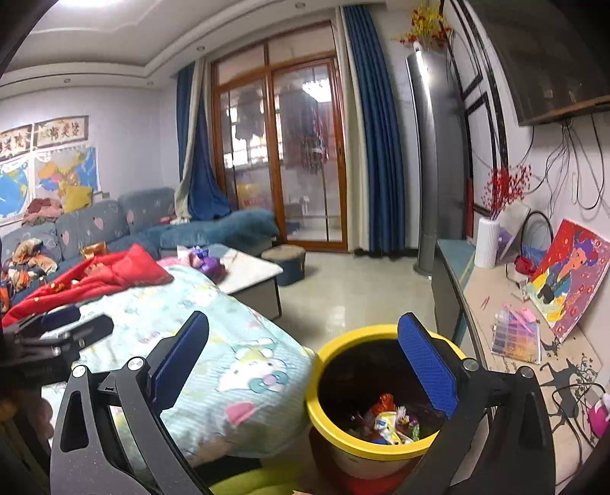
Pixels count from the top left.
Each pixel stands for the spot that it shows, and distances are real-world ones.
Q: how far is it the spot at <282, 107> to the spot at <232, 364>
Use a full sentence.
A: The spot at <232, 364> lies at a distance from the spot at <282, 107> of about 8.9 ft.
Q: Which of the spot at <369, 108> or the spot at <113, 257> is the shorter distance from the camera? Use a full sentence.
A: In the comparison between the spot at <369, 108> and the spot at <113, 257>, the closer to the camera is the spot at <113, 257>.
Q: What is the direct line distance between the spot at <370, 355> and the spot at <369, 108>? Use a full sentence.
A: The distance from the spot at <370, 355> to the spot at <369, 108> is 6.3 ft.
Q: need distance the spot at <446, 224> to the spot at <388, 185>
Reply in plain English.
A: Straight-line distance, the spot at <446, 224> to the spot at <388, 185>: 2.0 ft.
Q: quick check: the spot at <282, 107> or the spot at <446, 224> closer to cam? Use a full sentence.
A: The spot at <282, 107> and the spot at <446, 224> differ in depth, and the closer of them is the spot at <446, 224>.
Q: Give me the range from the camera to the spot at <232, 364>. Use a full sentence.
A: The spot at <232, 364> appears at a camera distance of 0.9 ft.
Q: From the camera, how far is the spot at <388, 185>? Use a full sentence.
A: From the viewpoint of this photo, the spot at <388, 185> is 6.0 ft away.
